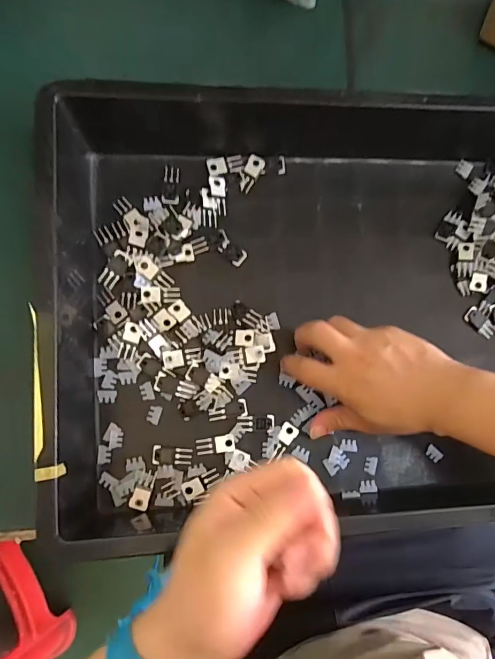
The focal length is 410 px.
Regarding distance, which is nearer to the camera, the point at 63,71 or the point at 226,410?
the point at 226,410

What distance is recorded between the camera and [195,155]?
44.0 cm

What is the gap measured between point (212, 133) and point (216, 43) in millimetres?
143

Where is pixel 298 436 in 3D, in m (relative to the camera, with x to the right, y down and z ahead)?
(0.050, 0.104, 0.373)

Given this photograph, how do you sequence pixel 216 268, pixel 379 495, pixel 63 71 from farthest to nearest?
1. pixel 63 71
2. pixel 216 268
3. pixel 379 495

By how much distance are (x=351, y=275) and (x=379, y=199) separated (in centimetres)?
8.6

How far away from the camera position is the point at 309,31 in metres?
0.490

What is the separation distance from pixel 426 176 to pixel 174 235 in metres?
0.263

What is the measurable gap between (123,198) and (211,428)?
0.756 feet

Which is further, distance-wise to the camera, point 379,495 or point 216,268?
point 216,268

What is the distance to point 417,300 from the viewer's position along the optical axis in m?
0.407

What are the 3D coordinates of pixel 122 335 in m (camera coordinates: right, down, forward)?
(-0.107, 0.011, 0.386)

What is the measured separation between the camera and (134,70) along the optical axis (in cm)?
49.7

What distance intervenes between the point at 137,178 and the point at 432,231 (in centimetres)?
29.4

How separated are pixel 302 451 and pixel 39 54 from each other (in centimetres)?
45.9

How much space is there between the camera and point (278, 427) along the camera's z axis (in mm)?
372

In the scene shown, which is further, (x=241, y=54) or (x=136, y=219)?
(x=241, y=54)

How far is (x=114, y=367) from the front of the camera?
0.388 m

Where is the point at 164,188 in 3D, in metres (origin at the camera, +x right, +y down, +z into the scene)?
(-0.075, -0.127, 0.428)

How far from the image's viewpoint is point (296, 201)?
429mm

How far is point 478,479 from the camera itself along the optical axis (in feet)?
1.156

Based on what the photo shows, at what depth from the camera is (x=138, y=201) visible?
0.422 m

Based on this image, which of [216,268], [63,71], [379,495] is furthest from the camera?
[63,71]
